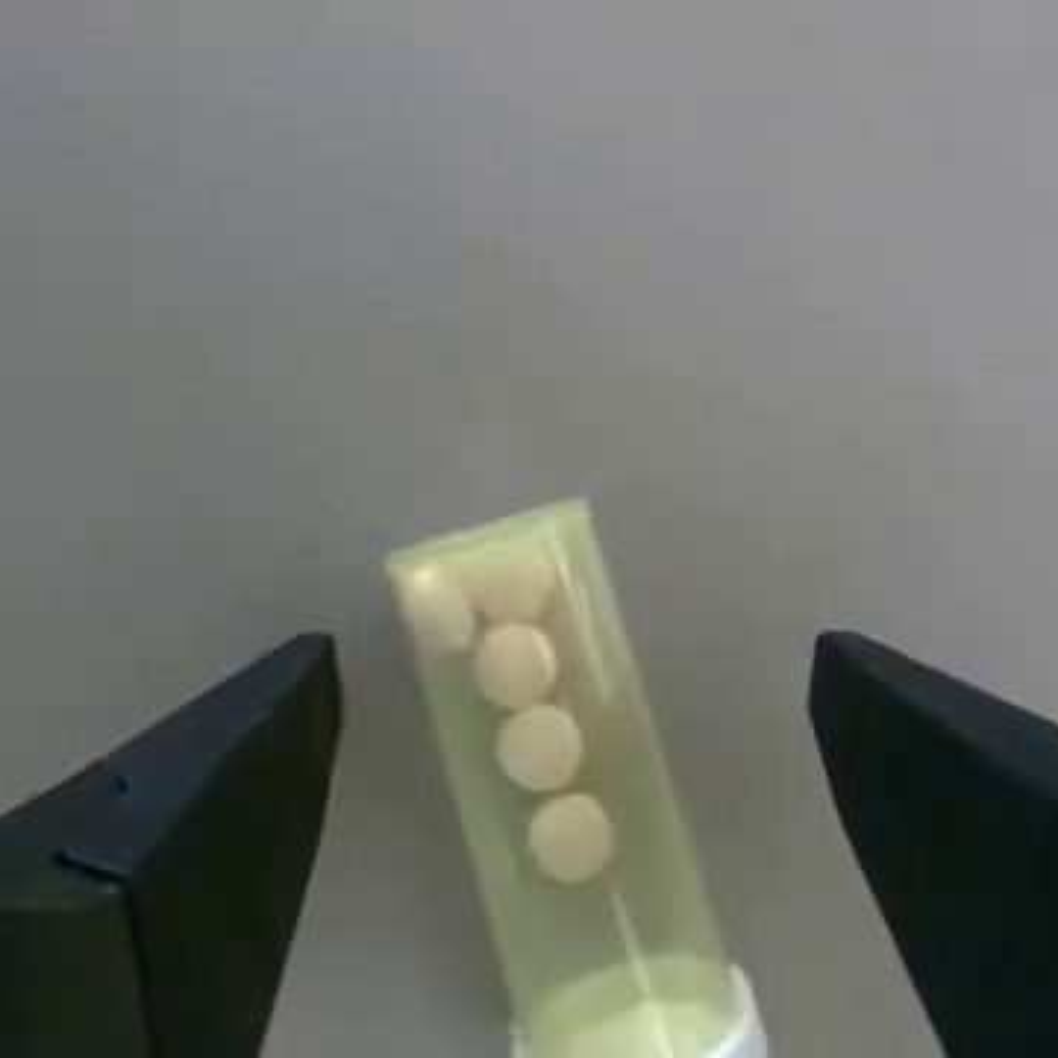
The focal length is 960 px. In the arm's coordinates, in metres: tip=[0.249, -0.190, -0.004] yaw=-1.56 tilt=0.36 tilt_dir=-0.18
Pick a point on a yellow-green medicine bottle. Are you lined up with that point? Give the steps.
Yellow-green medicine bottle: at (539, 792)
Where the gripper would land: (591, 680)
Offset right in the picture ≈ -0.006 m
Offset up in the picture ≈ -0.013 m
Picture right, in the arm's axes = (cos(yaw), sin(yaw)) = (cos(-1.56), sin(-1.56)) = (0.011, -1.000)
Picture up, in the arm's axes = (-sin(yaw), cos(yaw)) = (1.000, 0.011)
Move = offset right × picture right + offset up × picture up = -0.006 × (0.011, -1.000) + (-0.013) × (1.000, 0.011) = (-0.013, 0.006) m
Target = tip + move = (0.249, -0.190) + (-0.013, 0.006) = (0.236, -0.184) m
Length of the move = √((-0.013)² + 0.006²) = 0.014 m
Lined up (within 0.02 m)? 0.014 < 0.02, so yes
